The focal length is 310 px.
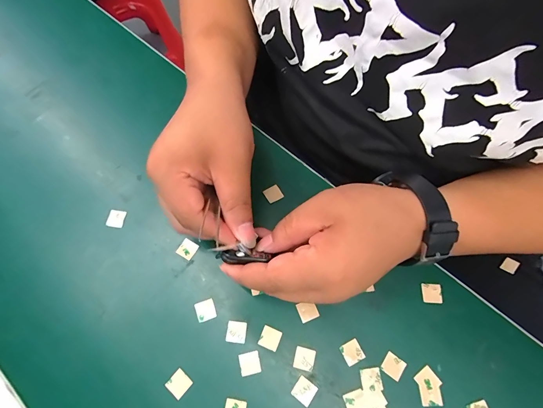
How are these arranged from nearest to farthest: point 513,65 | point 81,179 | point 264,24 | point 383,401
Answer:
point 513,65 → point 383,401 → point 264,24 → point 81,179

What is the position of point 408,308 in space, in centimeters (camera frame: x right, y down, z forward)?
(11.4, 8.7, 25.6)

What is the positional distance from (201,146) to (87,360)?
192 millimetres

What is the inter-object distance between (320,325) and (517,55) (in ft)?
0.73

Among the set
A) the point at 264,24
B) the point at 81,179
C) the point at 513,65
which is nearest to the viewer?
the point at 513,65

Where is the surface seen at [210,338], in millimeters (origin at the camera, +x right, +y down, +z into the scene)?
(-49, 109, 247)

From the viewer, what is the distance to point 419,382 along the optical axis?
23.5cm

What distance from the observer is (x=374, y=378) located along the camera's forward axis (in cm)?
23.5

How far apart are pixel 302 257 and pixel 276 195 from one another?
0.10 m

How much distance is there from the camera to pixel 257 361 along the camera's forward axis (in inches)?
9.42

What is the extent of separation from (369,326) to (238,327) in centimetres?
10.7

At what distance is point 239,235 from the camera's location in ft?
0.76

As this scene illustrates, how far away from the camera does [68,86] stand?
35.0cm

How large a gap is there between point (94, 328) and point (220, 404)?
0.397 feet

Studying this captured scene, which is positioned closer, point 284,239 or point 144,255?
point 284,239

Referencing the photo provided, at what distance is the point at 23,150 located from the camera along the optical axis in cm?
31.5

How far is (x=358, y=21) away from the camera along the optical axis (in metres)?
0.22

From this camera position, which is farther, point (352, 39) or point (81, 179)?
point (81, 179)

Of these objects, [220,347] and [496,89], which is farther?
[220,347]

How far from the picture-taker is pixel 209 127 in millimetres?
221

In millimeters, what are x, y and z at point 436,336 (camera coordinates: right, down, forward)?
(134, 108, 249)

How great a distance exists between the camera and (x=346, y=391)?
0.23 meters

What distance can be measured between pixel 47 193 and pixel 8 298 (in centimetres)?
9.9
